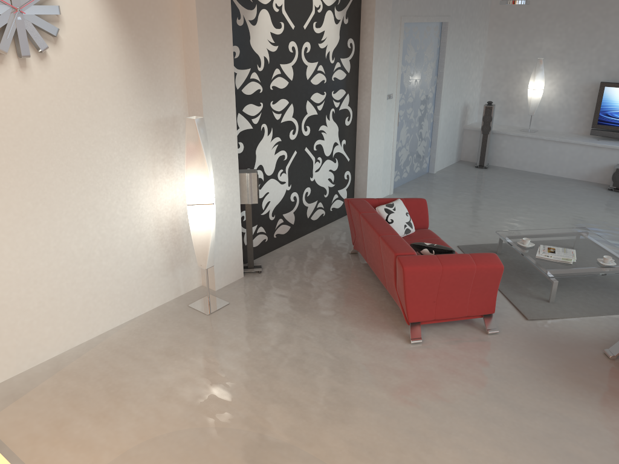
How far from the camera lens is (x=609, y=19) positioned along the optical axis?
862 centimetres

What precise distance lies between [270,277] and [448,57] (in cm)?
530

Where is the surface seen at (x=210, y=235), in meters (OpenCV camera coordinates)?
(-0.88, 0.03, 4.75)

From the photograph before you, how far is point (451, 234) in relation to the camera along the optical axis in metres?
6.79

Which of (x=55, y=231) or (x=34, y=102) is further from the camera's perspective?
(x=55, y=231)

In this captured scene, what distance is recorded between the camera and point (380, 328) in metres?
4.74

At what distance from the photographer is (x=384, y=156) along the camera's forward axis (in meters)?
7.87

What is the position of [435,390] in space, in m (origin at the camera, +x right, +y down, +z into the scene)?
(0.93, 1.17, 3.97)

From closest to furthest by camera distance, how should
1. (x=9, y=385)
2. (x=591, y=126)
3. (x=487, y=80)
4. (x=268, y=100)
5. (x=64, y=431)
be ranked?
1. (x=64, y=431)
2. (x=9, y=385)
3. (x=268, y=100)
4. (x=591, y=126)
5. (x=487, y=80)

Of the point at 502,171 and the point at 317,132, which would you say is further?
the point at 502,171

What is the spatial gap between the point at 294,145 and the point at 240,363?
280 cm

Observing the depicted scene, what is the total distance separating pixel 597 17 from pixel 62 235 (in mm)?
8751

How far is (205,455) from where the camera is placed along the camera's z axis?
133 inches

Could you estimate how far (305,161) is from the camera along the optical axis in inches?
251

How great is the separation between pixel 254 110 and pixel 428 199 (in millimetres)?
3586

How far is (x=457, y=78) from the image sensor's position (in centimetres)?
926

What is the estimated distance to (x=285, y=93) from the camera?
5.81 metres

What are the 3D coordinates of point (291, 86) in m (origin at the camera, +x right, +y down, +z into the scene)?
(-0.20, -1.59, 5.86)

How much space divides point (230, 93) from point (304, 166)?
1.69 m

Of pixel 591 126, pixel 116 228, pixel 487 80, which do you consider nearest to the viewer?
pixel 116 228

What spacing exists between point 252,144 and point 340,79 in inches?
65.8

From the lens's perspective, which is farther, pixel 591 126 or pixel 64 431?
pixel 591 126

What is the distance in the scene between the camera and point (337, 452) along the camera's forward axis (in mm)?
3405
